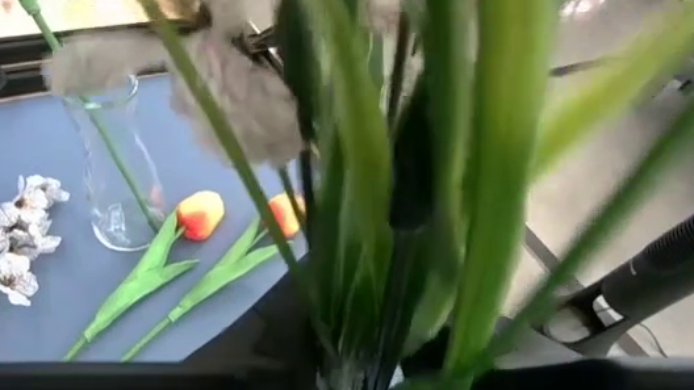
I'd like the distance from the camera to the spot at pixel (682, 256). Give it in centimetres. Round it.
105 cm

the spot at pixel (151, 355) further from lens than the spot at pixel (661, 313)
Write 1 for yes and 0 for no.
0

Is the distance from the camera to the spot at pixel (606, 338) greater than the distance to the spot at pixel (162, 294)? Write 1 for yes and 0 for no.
1

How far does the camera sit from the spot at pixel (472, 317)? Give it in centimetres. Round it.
6 cm

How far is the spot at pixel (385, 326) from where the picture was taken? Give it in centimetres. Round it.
8 cm

